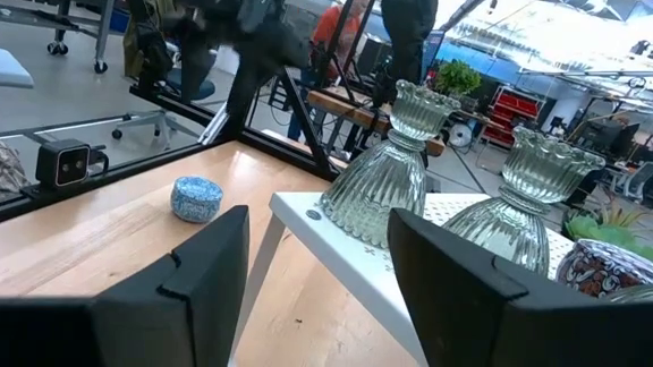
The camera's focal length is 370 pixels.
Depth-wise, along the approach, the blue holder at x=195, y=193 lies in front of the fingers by 12 in.
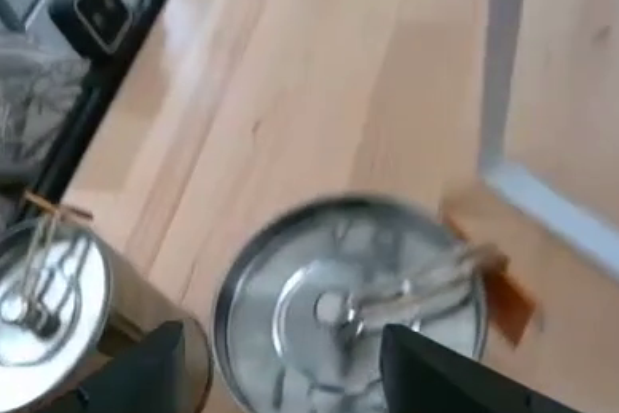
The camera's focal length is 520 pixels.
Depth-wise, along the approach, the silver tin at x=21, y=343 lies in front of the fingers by 2 in.
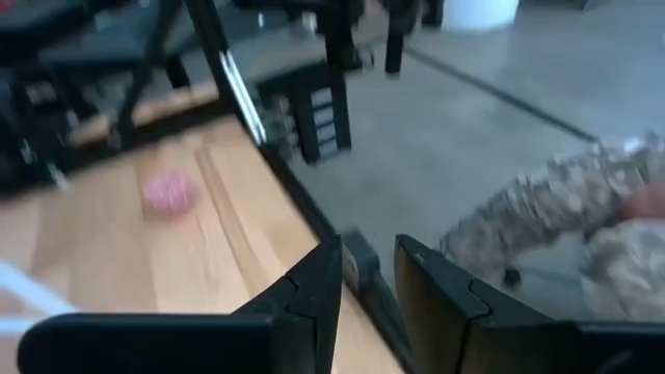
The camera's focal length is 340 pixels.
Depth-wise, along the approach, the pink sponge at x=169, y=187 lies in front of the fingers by 13 in.
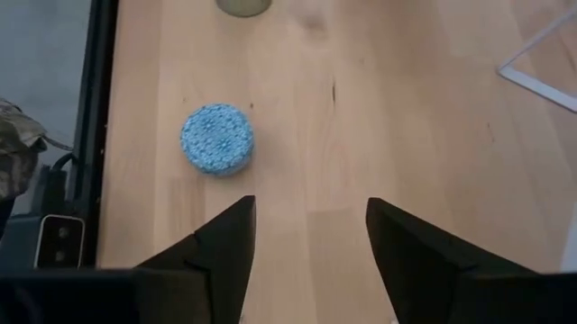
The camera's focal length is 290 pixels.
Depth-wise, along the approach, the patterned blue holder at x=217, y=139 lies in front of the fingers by 6 in.
